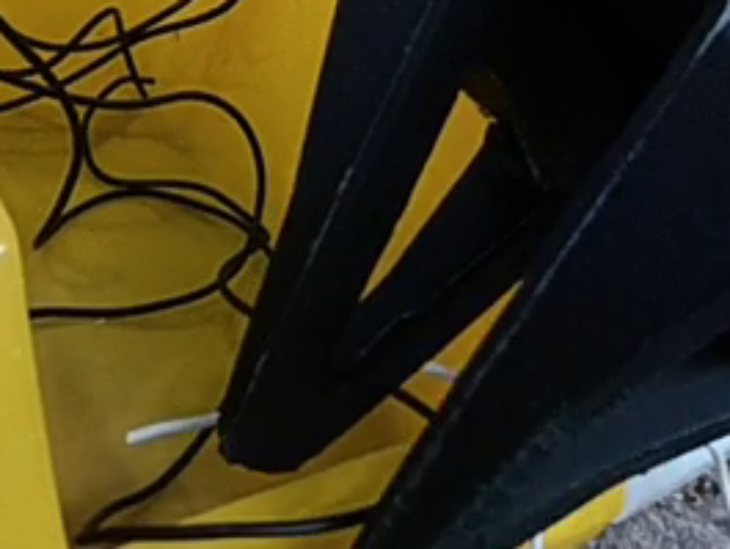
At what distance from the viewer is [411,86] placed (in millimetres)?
106

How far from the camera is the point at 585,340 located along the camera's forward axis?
88mm

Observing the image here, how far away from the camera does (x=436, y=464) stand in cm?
9.7

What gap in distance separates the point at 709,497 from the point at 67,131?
19.5 cm

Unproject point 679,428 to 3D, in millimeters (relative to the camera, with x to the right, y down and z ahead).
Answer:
(37, 18, 107)

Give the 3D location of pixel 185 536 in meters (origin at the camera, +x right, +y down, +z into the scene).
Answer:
(-0.021, 0.030, 0.105)

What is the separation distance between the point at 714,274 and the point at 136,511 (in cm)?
11.5

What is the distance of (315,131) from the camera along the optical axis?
4.41 inches

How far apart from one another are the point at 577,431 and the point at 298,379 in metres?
0.039

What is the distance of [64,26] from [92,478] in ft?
0.360

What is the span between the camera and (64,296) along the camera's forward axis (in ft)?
0.625

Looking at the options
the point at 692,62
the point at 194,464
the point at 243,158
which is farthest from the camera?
the point at 243,158

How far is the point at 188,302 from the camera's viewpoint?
200mm

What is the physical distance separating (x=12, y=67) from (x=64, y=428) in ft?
0.302

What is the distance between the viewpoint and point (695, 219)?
8.2 cm

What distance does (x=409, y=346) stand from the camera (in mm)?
117

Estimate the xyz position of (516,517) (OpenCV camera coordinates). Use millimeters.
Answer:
(17, 26, 100)

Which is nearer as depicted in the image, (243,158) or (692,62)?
(692,62)

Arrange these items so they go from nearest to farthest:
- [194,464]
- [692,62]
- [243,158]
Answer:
[692,62] < [194,464] < [243,158]

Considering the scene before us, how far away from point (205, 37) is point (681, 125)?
167 millimetres

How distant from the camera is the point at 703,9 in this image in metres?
0.083
